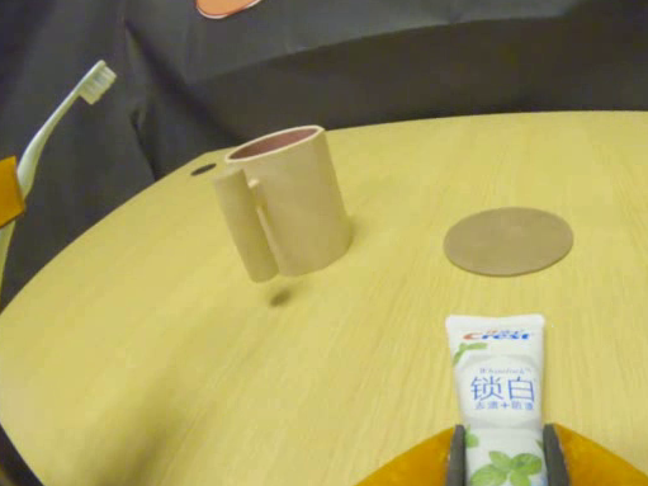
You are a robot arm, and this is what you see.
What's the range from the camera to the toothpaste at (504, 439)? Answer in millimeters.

~110 mm

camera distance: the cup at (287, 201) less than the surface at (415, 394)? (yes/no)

no

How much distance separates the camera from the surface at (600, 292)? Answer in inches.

~7.0 in

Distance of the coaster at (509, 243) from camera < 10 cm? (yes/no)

no

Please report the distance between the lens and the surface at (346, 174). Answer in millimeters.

~469 mm

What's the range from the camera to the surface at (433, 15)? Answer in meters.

~0.539 m

